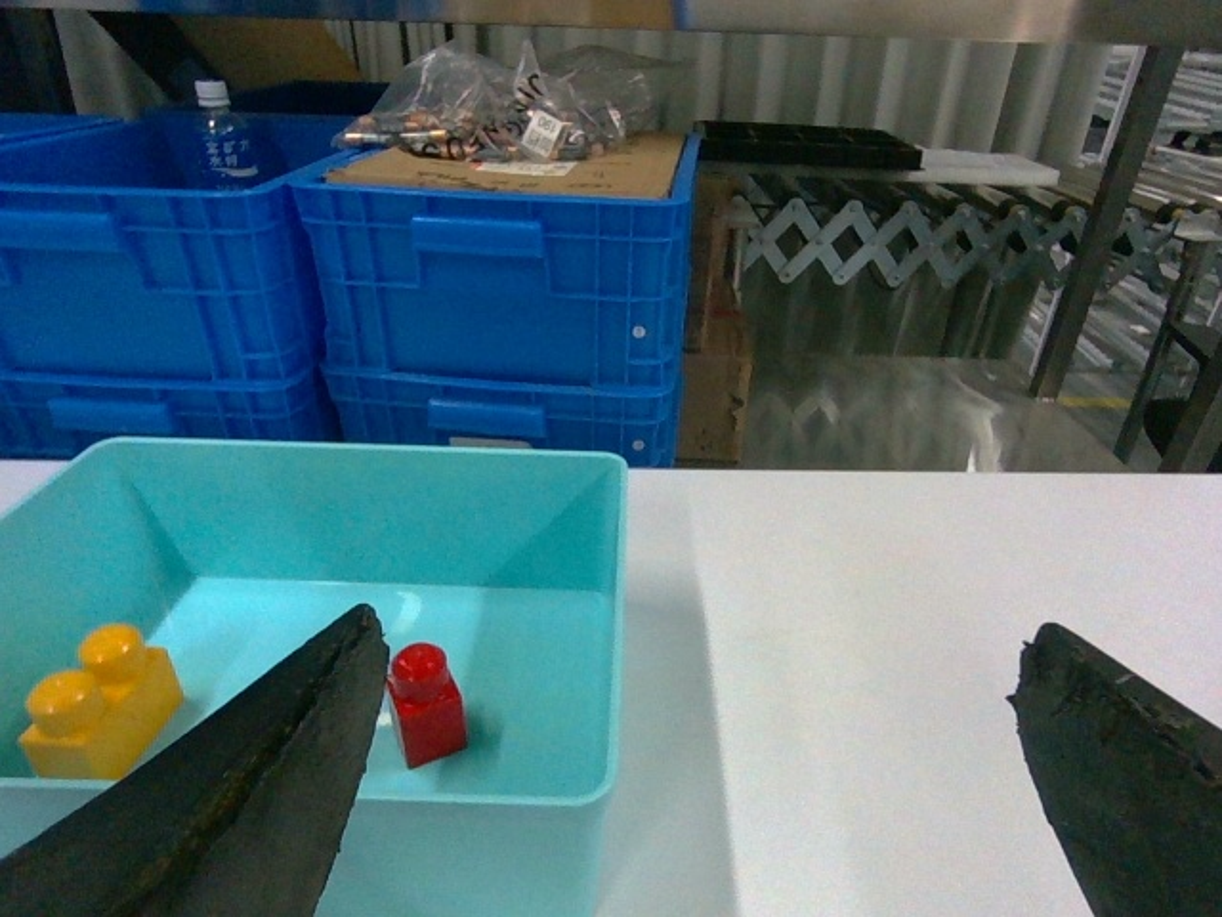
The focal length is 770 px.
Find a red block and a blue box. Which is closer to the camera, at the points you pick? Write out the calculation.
Red block: pixel (426, 702), depth ≈ 35.9 cm
Blue box: pixel (482, 285), depth ≈ 62.2 cm
Compare the depths: 35.9 < 62.2
Answer: red block
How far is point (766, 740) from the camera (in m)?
0.402
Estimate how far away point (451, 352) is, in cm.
65.7
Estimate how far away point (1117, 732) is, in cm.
8.1
